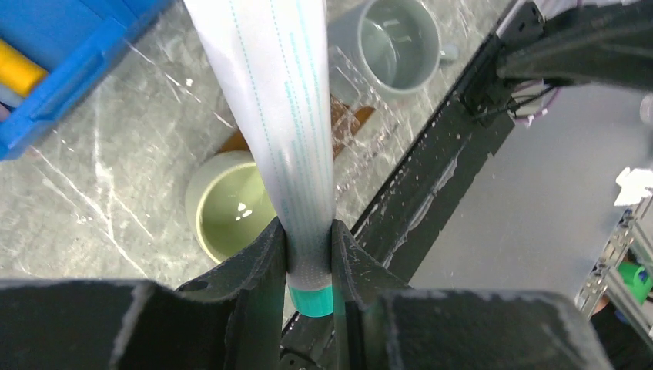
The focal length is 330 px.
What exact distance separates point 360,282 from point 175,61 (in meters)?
0.333

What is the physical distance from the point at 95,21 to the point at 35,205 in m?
0.177

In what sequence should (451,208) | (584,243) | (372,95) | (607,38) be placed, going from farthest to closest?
(584,243), (451,208), (372,95), (607,38)

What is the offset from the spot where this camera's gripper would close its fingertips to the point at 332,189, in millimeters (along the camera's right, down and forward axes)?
(9, -17, -18)

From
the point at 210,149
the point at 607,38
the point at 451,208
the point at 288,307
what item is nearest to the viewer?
the point at 607,38

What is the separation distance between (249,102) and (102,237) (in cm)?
30.3

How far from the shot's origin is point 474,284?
53.3 cm

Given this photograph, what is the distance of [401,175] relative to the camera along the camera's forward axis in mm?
454

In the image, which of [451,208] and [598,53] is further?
[451,208]

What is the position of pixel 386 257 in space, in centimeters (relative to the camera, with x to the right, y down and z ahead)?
(8.3, 9.6, 45.7)

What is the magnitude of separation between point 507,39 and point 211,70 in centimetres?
42.6

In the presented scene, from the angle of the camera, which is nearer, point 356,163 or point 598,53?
point 598,53

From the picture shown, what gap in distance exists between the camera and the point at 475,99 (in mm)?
478

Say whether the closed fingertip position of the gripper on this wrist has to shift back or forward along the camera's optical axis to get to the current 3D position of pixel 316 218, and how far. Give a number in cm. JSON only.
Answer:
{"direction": "back", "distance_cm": 2.2}

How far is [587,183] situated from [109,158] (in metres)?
0.766

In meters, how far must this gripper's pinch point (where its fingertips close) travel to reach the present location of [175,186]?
0.248

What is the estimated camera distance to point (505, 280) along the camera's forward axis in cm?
56.3

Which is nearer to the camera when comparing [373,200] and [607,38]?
[607,38]

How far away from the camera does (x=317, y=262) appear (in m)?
0.137

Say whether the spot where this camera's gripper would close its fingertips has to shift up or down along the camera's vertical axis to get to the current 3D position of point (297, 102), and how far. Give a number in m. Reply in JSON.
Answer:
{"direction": "up", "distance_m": 0.045}

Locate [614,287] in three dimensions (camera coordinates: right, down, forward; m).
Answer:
(0.614, 0.214, 0.698)

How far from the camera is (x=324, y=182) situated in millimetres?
125

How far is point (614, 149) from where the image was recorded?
644 millimetres

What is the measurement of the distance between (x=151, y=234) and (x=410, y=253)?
1.081 ft

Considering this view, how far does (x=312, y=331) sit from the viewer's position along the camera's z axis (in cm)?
42.7

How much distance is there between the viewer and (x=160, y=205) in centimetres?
34.2

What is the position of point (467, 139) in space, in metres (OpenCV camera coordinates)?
(0.210, -0.070, 0.489)
